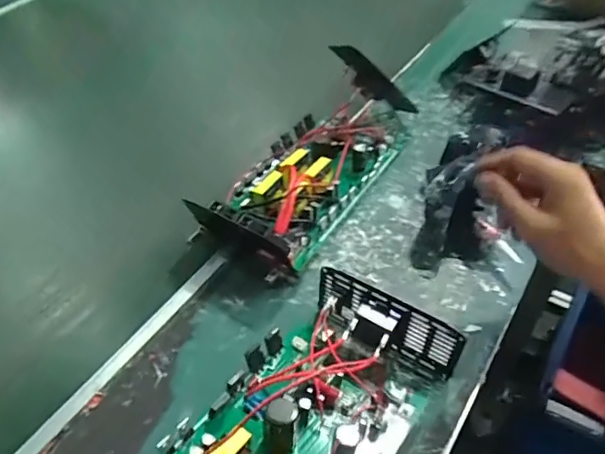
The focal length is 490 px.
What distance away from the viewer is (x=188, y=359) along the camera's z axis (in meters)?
0.444

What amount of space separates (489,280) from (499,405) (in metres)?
0.811

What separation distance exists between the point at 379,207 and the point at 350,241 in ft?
0.217

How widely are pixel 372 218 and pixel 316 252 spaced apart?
0.082 metres

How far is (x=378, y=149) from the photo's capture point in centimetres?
62.4

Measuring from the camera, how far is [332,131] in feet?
2.025

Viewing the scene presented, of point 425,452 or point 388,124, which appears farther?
point 388,124

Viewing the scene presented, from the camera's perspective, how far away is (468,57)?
690 mm

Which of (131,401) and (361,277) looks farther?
(361,277)

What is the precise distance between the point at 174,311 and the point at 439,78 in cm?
50.3

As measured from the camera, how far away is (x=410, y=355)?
17.15 inches

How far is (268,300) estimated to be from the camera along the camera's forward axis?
0.485 metres

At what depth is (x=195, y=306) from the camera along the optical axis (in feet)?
1.587

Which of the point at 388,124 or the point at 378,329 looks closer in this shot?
the point at 378,329

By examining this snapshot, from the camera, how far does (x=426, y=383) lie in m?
0.427

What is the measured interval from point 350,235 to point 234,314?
6.05 inches

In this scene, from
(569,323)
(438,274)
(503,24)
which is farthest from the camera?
(569,323)

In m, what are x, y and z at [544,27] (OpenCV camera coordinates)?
(0.410, -0.338, 0.837)

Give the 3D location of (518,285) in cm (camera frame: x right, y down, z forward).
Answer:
(21.2, 5.8, 48.5)

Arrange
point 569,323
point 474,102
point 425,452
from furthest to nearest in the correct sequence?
point 569,323
point 474,102
point 425,452

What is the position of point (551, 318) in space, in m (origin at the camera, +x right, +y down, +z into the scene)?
(0.587, 0.215, 1.166)

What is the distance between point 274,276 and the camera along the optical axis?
47.9 centimetres

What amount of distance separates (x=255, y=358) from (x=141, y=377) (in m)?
0.113
